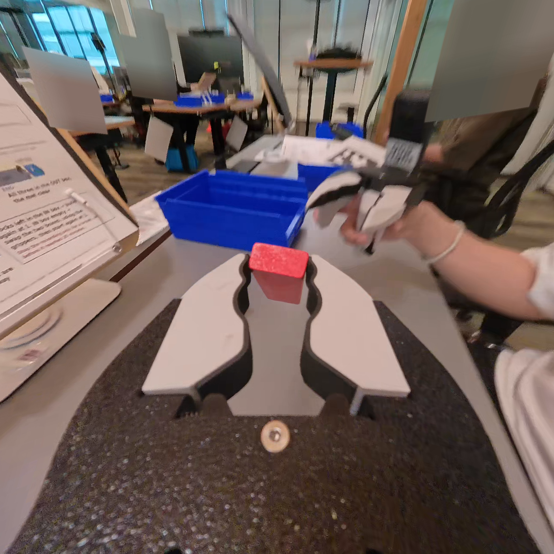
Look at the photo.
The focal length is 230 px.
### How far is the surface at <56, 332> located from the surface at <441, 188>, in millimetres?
1396 mm or so.

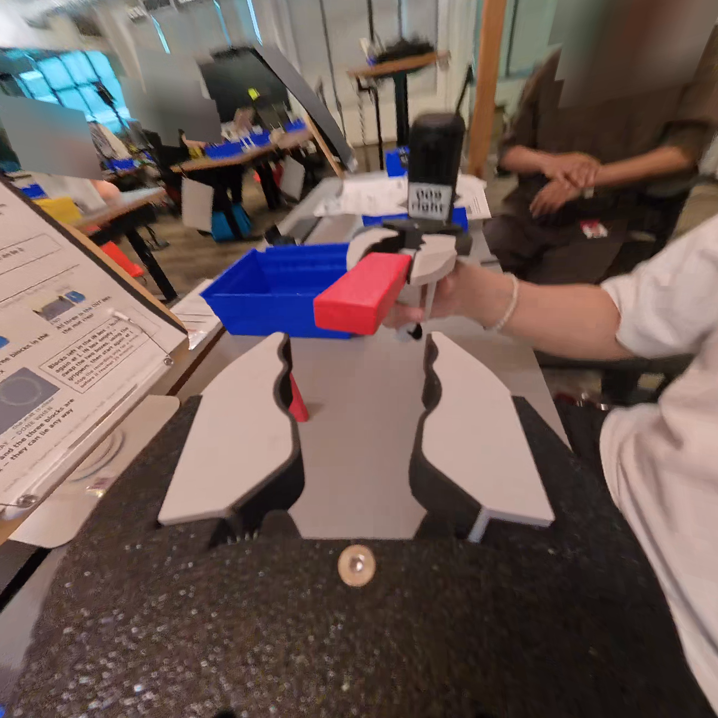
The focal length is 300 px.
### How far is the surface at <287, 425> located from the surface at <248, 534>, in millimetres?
25 mm or so.

